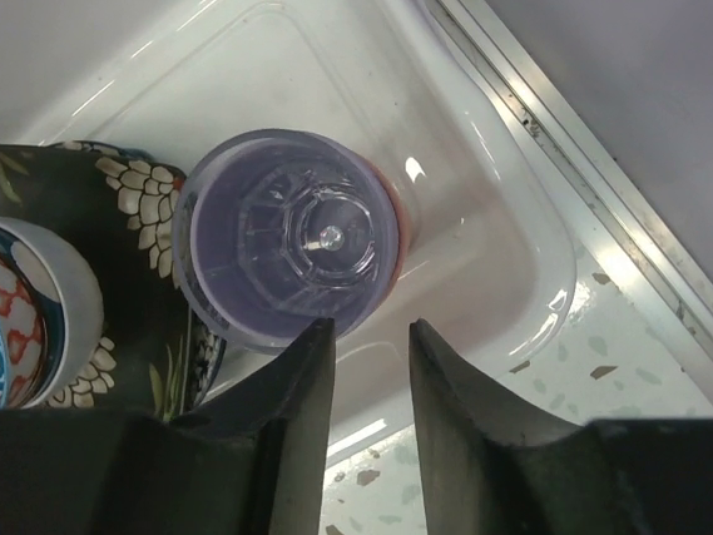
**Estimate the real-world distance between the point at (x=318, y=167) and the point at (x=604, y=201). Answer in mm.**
237 millimetres

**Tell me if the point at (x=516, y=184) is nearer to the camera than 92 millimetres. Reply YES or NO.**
NO

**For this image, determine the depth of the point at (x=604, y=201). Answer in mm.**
337 millimetres

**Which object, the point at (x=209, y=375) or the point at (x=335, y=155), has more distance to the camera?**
the point at (x=209, y=375)

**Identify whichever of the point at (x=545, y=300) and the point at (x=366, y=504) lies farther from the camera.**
the point at (x=366, y=504)

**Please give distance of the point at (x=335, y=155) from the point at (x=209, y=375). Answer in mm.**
197 millimetres

